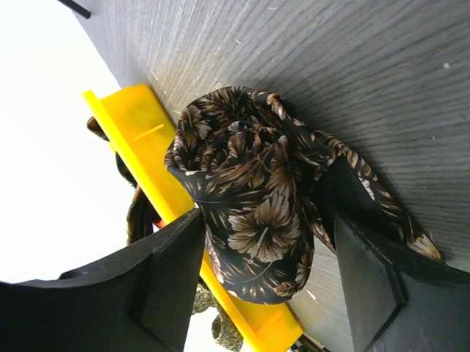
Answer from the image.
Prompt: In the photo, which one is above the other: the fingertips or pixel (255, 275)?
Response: The fingertips.

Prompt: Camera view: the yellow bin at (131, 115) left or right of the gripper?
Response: Left.

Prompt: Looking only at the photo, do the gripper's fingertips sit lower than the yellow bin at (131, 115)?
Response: Yes.

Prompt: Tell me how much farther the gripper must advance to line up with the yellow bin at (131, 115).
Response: About 16.7 centimeters.

